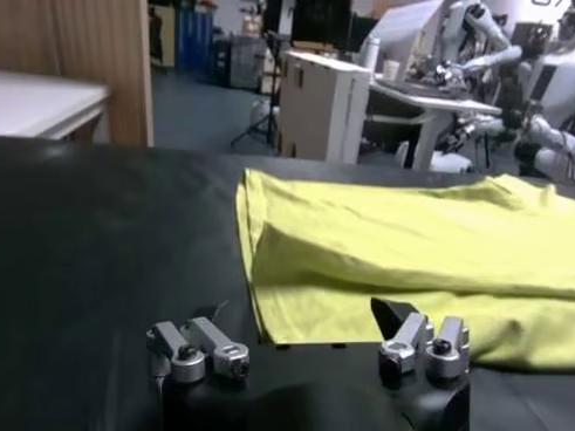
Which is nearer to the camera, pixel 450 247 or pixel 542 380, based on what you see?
pixel 542 380

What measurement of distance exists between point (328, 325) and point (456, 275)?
14.4cm

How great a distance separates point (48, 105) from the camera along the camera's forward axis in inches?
29.49

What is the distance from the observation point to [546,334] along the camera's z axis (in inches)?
11.40

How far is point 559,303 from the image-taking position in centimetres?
33.1

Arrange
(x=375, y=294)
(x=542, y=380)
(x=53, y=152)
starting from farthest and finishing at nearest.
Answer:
(x=53, y=152) → (x=375, y=294) → (x=542, y=380)

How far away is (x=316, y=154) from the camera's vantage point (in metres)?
1.338

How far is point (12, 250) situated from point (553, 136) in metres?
1.861

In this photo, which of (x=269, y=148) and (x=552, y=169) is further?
(x=269, y=148)

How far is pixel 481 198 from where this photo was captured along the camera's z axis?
53.7 centimetres

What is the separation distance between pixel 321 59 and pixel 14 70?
39.04 inches

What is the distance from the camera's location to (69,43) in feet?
3.757

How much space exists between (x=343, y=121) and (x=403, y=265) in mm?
922

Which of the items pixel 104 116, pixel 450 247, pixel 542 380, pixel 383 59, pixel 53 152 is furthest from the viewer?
pixel 383 59

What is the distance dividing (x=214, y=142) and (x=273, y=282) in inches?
127.04

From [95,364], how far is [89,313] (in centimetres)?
4.6

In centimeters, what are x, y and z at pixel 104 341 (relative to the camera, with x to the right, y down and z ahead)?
(-11.2, 7.7, 23.5)

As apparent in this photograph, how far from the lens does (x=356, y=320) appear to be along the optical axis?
28.0 cm

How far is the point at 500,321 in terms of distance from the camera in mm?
274

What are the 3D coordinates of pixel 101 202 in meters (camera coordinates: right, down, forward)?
(-0.193, -0.014, 0.398)

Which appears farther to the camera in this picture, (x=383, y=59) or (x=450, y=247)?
(x=383, y=59)

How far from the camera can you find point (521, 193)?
1.875 feet

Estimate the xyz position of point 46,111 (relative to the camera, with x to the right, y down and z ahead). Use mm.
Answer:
(-449, -193, 712)
